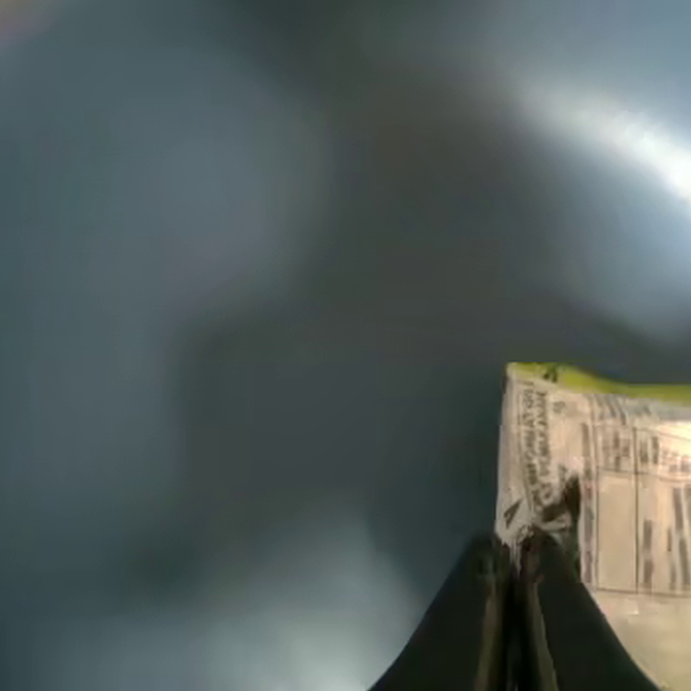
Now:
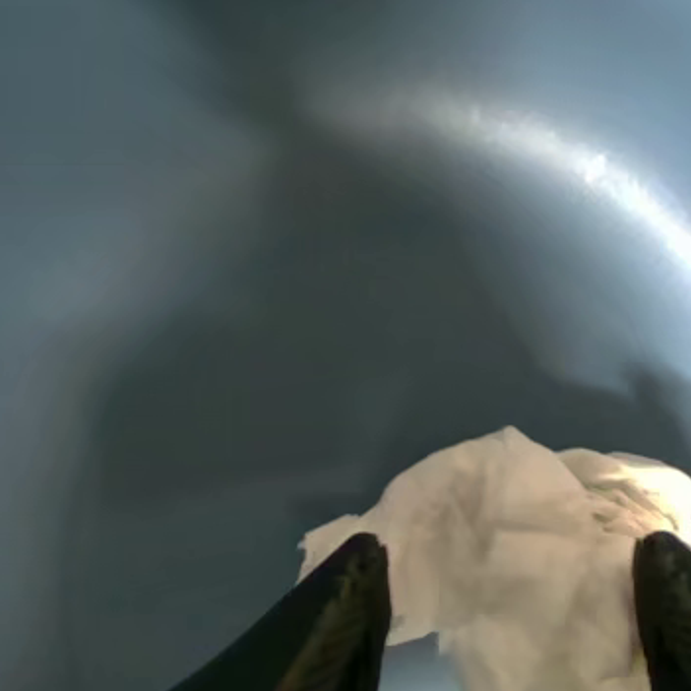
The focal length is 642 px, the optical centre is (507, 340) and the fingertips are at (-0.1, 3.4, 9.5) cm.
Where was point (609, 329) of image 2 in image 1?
[663, 281]
